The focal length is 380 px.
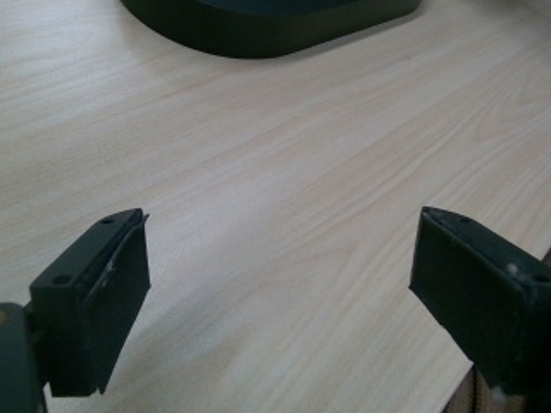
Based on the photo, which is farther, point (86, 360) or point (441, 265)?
point (441, 265)

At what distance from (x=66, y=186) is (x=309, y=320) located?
11.6cm

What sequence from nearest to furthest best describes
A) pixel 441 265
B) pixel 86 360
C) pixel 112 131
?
pixel 86 360, pixel 441 265, pixel 112 131

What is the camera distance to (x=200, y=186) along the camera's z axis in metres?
0.171

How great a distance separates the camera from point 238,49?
222 millimetres

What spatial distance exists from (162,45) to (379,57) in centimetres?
15.5

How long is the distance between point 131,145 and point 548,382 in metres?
0.165

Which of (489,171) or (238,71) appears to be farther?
(489,171)

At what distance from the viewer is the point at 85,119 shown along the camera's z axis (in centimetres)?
17.0

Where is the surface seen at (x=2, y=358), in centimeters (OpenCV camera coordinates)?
(-4.0, 2.3, 5.2)

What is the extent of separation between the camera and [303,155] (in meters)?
0.202

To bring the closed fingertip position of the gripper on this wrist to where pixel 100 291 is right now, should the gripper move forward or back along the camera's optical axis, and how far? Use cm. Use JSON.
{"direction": "back", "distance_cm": 4.5}

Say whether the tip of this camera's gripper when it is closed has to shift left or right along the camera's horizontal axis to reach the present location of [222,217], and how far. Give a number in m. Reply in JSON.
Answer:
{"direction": "left", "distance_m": 0.024}

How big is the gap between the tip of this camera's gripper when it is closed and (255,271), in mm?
50

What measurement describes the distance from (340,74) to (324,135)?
60 mm

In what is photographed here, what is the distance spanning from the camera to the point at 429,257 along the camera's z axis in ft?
0.313

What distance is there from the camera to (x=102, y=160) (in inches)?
6.38

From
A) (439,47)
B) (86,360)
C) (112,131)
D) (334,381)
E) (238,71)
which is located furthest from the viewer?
(439,47)

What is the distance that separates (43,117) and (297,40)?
0.155 meters

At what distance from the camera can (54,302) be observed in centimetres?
6.1

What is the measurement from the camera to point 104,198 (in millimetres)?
153

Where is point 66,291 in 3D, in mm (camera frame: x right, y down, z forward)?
(-36, 15, 61)

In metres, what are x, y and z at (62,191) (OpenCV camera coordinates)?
(-0.089, -0.006, 0.149)

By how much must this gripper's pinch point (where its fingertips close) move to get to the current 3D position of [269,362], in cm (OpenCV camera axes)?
(-0.3, 5.1, 2.7)

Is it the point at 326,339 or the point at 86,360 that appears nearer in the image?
the point at 86,360

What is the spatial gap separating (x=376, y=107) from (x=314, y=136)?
5.8 centimetres

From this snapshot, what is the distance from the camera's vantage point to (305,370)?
14.3 cm
